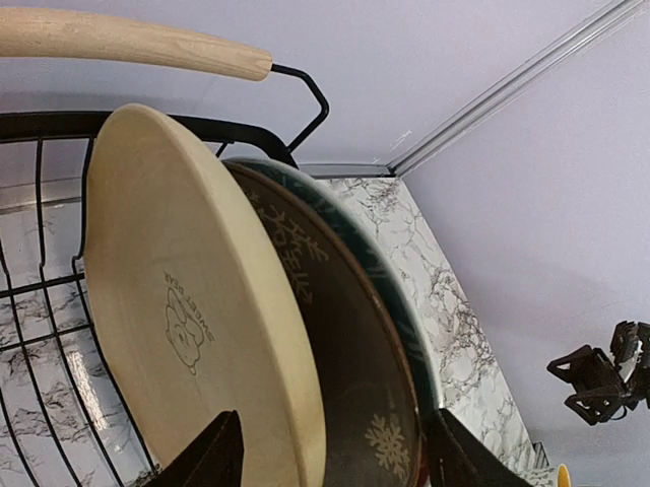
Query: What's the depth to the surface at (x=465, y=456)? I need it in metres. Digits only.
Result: 0.064
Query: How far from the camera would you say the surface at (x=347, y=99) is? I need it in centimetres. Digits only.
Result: 38.9
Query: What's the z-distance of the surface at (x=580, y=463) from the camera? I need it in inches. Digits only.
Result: 21.8
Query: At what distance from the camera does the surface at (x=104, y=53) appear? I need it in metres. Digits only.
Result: 0.100
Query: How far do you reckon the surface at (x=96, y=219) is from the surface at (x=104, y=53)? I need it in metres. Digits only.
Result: 0.091
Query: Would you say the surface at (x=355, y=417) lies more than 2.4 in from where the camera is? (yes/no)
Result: Yes
